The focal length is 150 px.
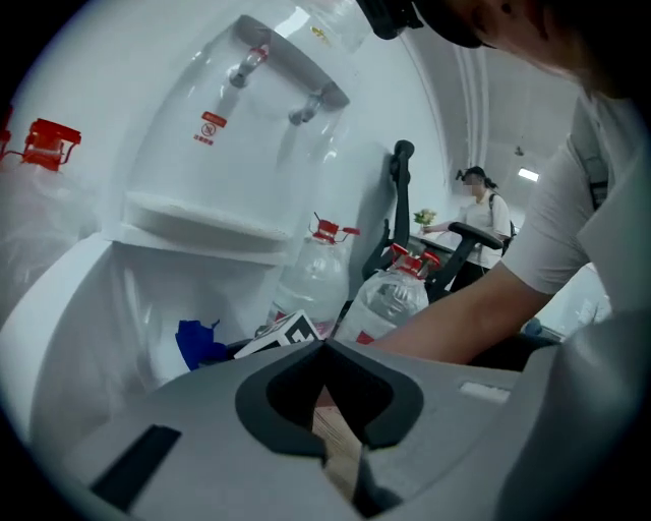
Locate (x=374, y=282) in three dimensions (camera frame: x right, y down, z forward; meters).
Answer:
(0.158, 0.073, 0.475)

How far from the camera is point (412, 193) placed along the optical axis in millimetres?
1222

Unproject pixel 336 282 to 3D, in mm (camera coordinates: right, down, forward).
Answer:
(30, 63, 418)

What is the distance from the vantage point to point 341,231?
54.4 centimetres

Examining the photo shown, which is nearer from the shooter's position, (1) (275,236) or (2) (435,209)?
(1) (275,236)

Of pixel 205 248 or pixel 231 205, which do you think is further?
pixel 231 205

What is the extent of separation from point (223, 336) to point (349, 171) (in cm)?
78.2

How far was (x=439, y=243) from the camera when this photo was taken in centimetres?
96.7

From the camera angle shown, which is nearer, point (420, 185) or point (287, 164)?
point (287, 164)

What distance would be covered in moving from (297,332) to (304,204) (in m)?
0.209

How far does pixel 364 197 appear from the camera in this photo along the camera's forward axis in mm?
810

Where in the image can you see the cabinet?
[92,295]

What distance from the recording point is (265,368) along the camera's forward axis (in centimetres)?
6.4

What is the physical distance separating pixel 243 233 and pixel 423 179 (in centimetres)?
180.1

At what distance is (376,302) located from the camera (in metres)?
0.441

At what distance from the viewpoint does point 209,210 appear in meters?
0.177

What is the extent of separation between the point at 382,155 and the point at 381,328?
927mm

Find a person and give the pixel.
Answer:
[478, 204]

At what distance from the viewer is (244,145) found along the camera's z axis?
17.5 cm
